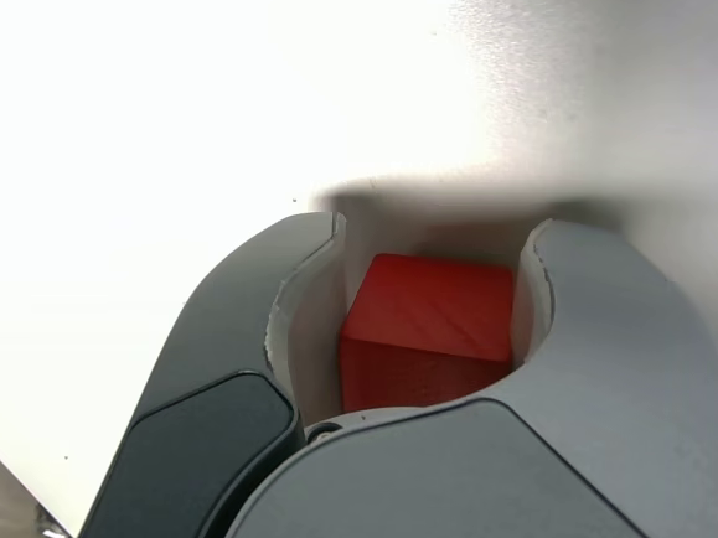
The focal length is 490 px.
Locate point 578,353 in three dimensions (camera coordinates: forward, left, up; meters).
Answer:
(0.069, -0.031, -0.012)

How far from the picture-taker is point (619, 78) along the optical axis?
0.110 metres

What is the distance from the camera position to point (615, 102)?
0.369ft

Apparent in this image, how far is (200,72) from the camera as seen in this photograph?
0.137 m

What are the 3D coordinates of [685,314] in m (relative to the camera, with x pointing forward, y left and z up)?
(0.076, -0.050, -0.007)

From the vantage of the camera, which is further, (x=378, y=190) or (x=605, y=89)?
(x=378, y=190)

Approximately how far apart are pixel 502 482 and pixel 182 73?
136 mm

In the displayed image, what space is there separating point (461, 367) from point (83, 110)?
0.145 metres

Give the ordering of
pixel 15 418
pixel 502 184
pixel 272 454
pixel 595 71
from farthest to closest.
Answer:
pixel 15 418
pixel 502 184
pixel 595 71
pixel 272 454

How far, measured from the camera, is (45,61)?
0.150 m

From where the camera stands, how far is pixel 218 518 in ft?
0.190

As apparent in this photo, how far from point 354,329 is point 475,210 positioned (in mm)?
50

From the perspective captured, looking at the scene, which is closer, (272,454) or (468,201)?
(272,454)

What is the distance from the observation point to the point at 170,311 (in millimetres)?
200

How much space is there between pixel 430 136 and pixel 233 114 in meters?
0.059

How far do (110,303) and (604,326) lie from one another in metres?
0.199

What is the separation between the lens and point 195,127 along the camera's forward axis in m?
0.148

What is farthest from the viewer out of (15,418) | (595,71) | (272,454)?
(15,418)

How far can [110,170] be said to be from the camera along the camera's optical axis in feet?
0.547

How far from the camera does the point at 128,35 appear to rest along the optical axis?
137mm

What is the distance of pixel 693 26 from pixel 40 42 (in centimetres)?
17.7

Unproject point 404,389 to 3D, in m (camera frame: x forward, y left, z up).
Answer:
(0.117, -0.011, -0.029)
